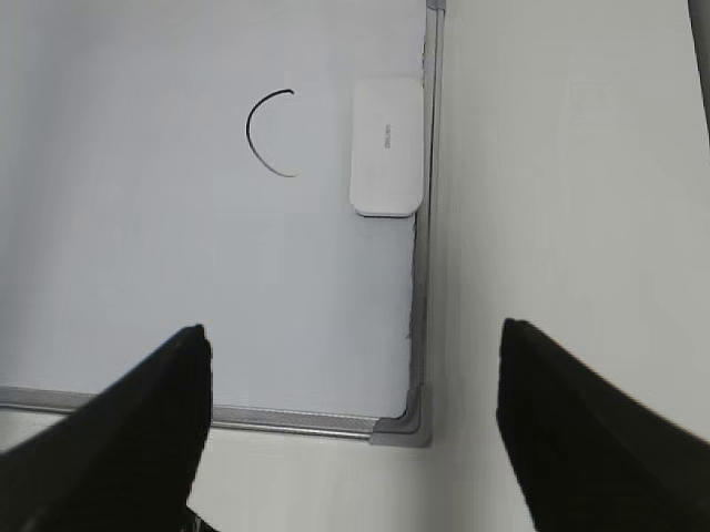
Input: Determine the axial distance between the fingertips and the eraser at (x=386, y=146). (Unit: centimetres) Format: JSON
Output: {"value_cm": 37.6}
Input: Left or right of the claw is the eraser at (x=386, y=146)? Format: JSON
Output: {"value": "right"}
